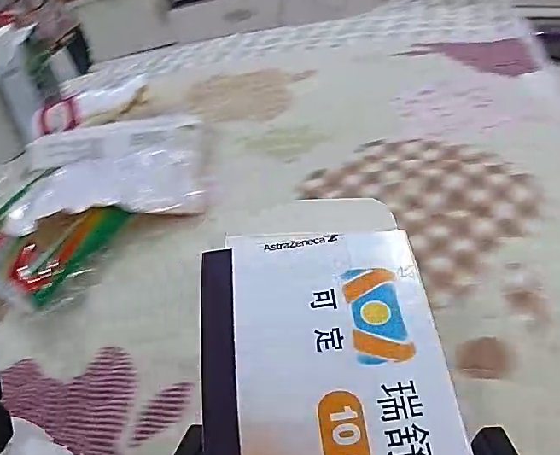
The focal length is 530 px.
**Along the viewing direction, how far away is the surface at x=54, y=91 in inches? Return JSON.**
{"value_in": 18.7}

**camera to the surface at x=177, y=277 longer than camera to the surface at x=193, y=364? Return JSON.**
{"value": true}

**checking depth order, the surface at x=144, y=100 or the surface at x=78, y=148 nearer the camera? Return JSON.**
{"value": "surface at x=78, y=148"}

